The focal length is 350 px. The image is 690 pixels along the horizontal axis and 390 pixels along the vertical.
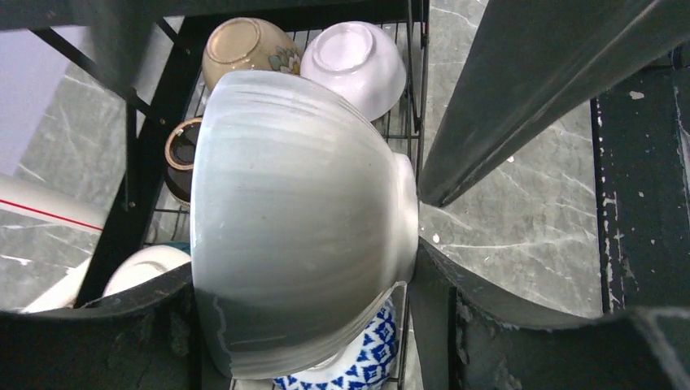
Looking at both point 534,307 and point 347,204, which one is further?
point 347,204

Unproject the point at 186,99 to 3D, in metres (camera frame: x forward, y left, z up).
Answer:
(0.421, 0.190, 0.118)

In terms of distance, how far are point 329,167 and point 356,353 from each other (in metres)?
0.184

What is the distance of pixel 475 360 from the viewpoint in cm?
6.9

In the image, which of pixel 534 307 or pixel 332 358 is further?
pixel 332 358

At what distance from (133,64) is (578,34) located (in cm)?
9.4

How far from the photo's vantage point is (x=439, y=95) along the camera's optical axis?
37.8 centimetres

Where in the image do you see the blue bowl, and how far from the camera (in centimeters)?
(367, 361), 24.4 centimeters

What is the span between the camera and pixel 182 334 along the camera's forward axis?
0.263ft

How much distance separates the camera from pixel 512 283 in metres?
0.299

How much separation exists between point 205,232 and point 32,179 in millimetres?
546

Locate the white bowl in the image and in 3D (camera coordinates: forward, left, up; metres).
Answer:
(301, 218), at (0.093, 0.011, -0.006)

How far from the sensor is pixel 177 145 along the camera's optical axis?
0.322 m

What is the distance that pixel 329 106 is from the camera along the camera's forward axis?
111 mm

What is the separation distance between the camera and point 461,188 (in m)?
0.098

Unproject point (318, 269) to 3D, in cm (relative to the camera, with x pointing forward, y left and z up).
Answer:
(9.5, 0.7, -2.0)

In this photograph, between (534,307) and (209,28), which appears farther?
(209,28)

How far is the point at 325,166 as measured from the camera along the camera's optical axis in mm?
99

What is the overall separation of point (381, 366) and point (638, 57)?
0.780 feet
